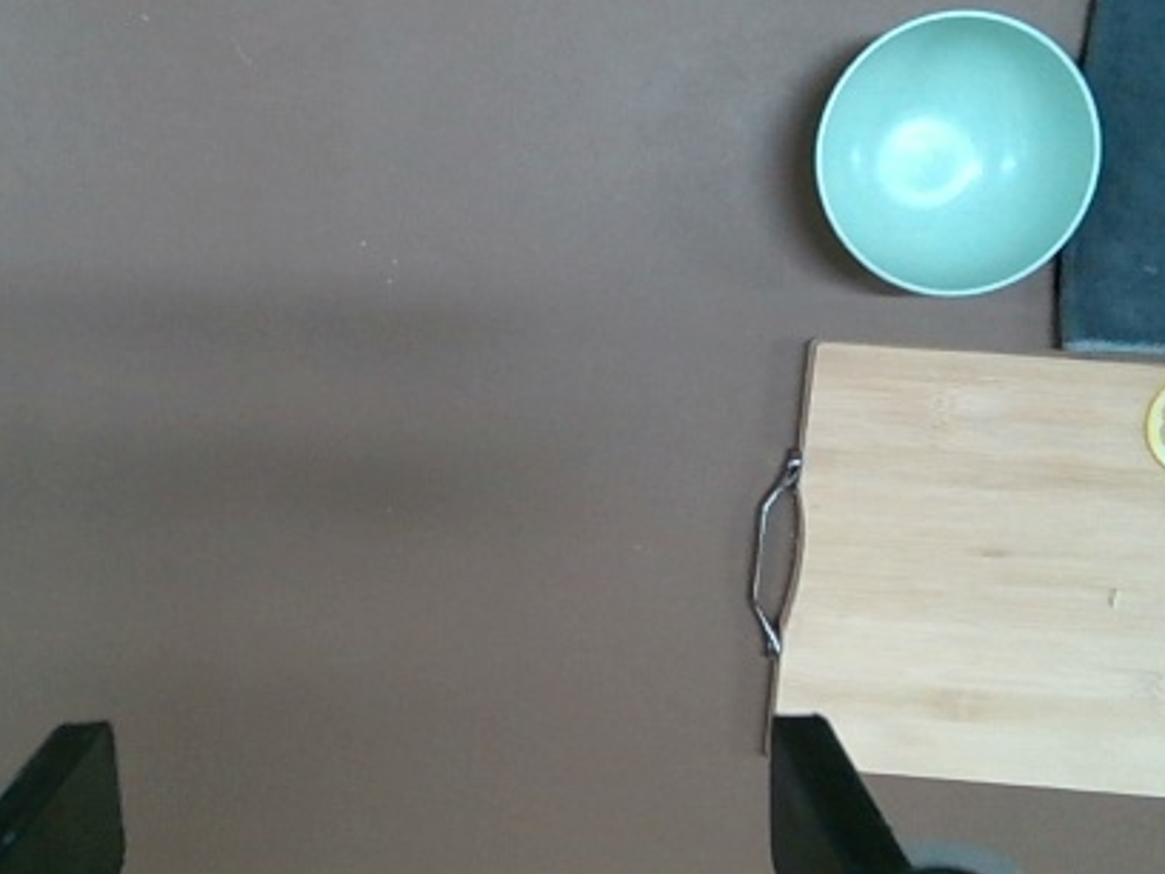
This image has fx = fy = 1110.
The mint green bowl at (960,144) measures 134 millimeters across.
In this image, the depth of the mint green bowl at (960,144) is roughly 557 millimeters.
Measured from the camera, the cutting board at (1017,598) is 589 millimeters away.
